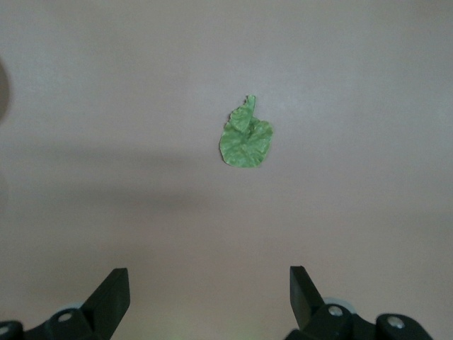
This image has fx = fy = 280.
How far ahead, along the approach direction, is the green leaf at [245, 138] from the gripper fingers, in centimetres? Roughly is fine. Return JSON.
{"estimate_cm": 41}
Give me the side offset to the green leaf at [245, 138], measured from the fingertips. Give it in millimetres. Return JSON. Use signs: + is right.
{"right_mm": 51}
